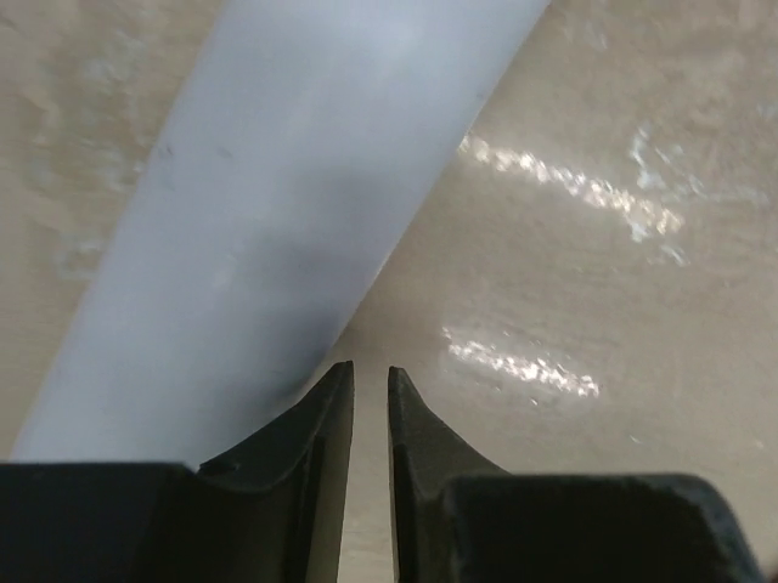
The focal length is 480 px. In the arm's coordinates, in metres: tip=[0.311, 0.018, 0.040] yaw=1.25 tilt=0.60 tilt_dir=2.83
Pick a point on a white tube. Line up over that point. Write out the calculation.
White tube: at (322, 114)
Spot straight below the gripper: (374, 342)
Error right in the picture: about -0.014 m
Error up in the picture: about 0.078 m
Picture right, in the arm's axes = (cos(yaw), sin(yaw)) = (cos(1.25), sin(1.25)) = (0.315, 0.949)
Picture up, in the arm's axes = (-sin(yaw), cos(yaw)) = (-0.949, 0.315)
Move = error right * picture right + error up * picture up = -0.014 * (0.315, 0.949) + 0.078 * (-0.949, 0.315) = (-0.078, 0.011) m
Goal = tip + move = (0.311, 0.018) + (-0.078, 0.011) = (0.233, 0.029) m
Length of the move = sqrt((-0.078)^2 + 0.011^2) = 0.079 m
Already lined up (within 0.02 m)? 0.079 >= 0.02, so no
